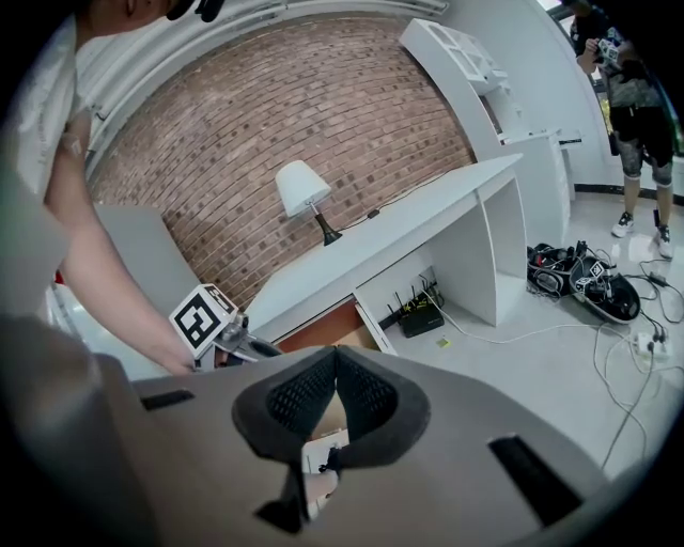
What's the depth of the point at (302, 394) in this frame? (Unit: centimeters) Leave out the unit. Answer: 6.9
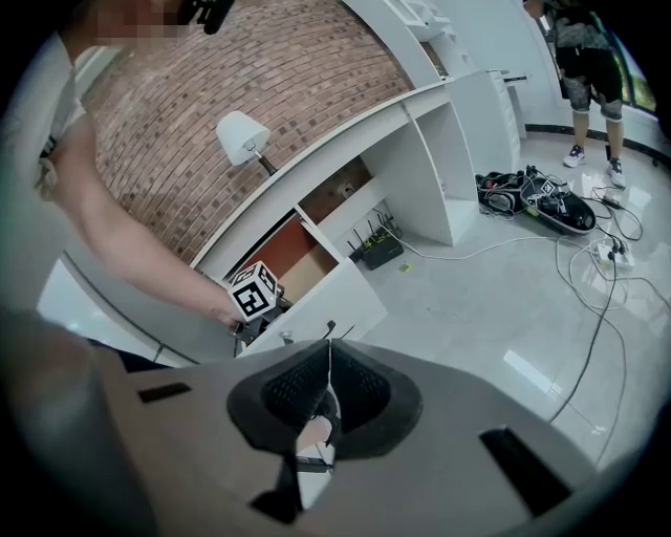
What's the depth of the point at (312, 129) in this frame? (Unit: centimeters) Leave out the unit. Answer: 77.8
